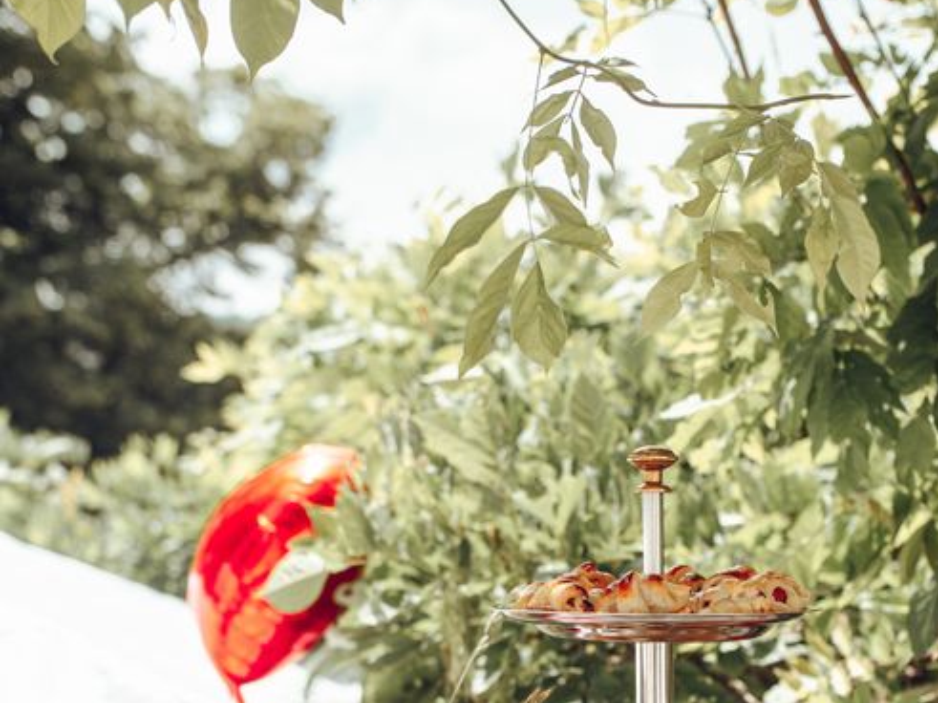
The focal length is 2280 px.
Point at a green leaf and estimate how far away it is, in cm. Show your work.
Position in the image: (852, 234)
Edges: (833, 165), (866, 297)
Size in the image = sqrt((866 - 833)^2 + (297 - 165)^2) = 136 px
Real size ≈ 9.9 cm
Depth = focal length * real size / size in the image = 2280 * 9.9 / 136 = 166.0 cm
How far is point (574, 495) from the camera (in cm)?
267.4
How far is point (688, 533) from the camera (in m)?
2.83
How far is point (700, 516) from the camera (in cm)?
282.4
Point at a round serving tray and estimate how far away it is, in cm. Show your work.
Position in the image: (652, 625)
Edges: (499, 610), (797, 617)
Size in the image = sqrt((797 - 499)^2 + (617 - 610)^2) = 298 px
Real size ≈ 22.9 cm
Depth = focal length * real size / size in the image = 2280 * 22.9 / 298 = 175.2 cm
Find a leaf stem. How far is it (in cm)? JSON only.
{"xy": [591, 63], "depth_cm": 159.2}
